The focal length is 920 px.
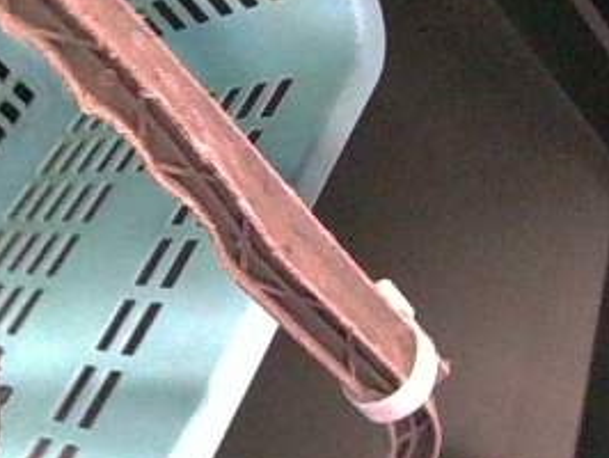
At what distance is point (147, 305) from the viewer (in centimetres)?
34.6

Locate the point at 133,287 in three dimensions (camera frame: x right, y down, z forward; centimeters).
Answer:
(-6.7, 2.2, 35.8)

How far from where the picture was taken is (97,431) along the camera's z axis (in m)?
0.31

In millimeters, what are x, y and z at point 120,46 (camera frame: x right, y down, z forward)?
(-31, -31, 152)

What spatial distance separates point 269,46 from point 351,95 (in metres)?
0.06

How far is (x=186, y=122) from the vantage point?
0.16 metres

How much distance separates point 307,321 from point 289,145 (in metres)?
0.18

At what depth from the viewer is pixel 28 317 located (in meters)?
0.38

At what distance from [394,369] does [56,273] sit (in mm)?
229

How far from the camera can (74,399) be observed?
33.7 cm

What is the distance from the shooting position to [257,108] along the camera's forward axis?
1.312ft

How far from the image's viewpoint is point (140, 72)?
15.5 centimetres

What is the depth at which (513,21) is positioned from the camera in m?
0.84

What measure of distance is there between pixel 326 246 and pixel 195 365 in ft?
0.43

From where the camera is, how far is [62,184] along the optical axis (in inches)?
17.42

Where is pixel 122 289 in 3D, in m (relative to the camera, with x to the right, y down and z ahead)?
(-0.072, 0.024, 0.361)
